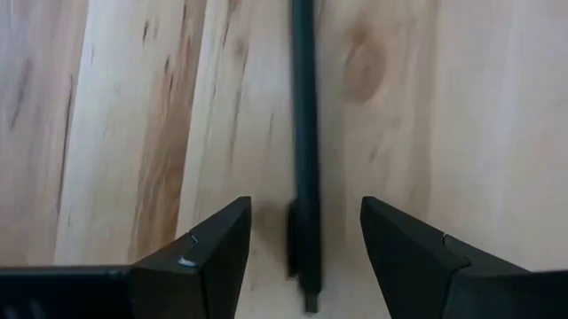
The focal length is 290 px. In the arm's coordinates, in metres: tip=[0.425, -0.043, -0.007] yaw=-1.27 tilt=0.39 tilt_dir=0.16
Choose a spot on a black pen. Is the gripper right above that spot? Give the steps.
Black pen: pixel (305, 159)
Spot straight below the gripper: (311, 211)
Error right in the image: about -0.002 m
Error up in the image: about 0.020 m
Image right, in the arm's axes = (cos(yaw), sin(yaw)) = (cos(-1.27), sin(-1.27)) = (0.296, -0.955)
Image up, in the arm's axes = (-sin(yaw), cos(yaw)) = (0.955, 0.296)
Move = error right * image right + error up * image up = -0.002 * (0.296, -0.955) + 0.020 * (0.955, 0.296) = (0.019, 0.008) m
Target = tip + move = (0.425, -0.043) + (0.019, 0.008) = (0.444, -0.035) m
Length of the move = sqrt(0.019^2 + 0.008^2) = 0.021 m
Lined up (within 0.02 m)? 0.021 >= 0.02, so no
